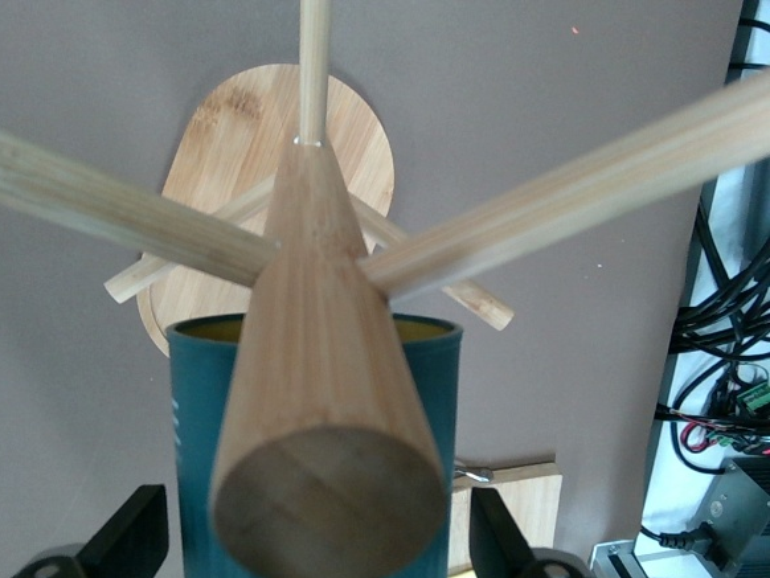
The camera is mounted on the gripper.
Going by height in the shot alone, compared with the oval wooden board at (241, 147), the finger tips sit lower.
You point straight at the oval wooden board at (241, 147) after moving 5.4 centimeters to the left and 15.2 centimeters up.
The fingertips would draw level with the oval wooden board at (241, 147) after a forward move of 14.7 centimeters.
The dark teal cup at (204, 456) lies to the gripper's left.
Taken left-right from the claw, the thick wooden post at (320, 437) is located 0.8 centimeters to the right.
